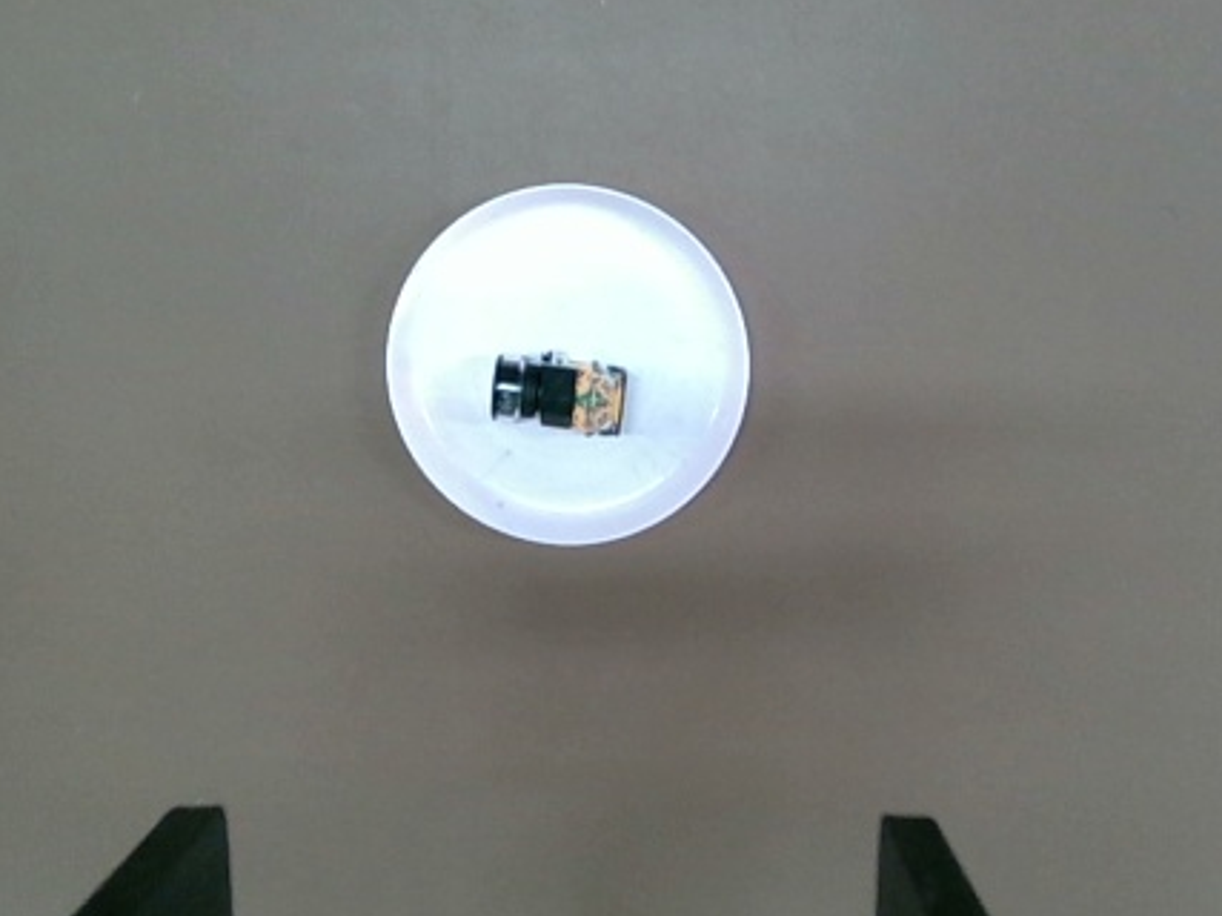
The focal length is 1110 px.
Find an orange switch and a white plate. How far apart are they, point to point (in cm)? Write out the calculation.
Orange switch: pixel (562, 399), depth ≈ 56.1 cm
White plate: pixel (659, 296), depth ≈ 57.7 cm
Difference across the image ≈ 7.3 cm
Depth difference = 57.7 - 56.1 = 1.6 cm
Distance = √(difference across the image² + depth difference²) = √(7.3² + 1.6²) = 7.5 cm
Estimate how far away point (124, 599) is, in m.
0.608
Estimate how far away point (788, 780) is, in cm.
61.9
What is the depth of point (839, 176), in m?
0.567
